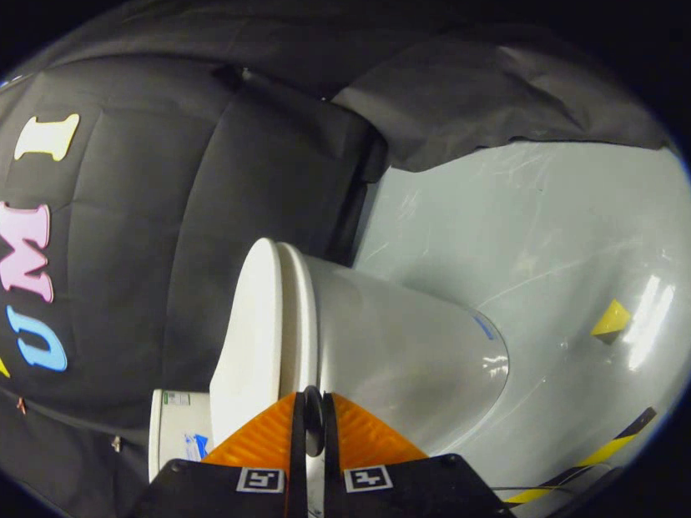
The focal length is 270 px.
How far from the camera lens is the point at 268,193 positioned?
33.01 inches

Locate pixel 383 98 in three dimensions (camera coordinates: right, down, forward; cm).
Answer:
(13.3, -57.4, 67.9)

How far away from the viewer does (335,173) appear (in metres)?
0.946

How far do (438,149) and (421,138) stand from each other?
0.248 feet

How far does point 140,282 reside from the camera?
2.242 feet

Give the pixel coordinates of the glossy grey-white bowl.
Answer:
(410, 358)

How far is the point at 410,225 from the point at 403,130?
0.364 meters

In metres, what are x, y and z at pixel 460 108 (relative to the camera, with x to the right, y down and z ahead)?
(0.318, -0.464, 0.555)

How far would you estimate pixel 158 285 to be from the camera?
0.721 m

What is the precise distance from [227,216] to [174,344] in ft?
1.891

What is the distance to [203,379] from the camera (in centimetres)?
89.7

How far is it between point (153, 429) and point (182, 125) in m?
0.954

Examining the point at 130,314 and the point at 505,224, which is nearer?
the point at 505,224

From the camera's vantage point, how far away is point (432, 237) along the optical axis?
2.263 ft

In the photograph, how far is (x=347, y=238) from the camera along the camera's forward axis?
109.6 centimetres

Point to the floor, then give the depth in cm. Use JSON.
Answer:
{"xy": [525, 226], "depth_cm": 44.4}

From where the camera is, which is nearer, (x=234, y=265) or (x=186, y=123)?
(x=186, y=123)

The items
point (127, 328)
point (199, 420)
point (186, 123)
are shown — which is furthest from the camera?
point (127, 328)

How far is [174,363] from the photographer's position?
811 millimetres

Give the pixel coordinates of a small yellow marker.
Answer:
(611, 319)
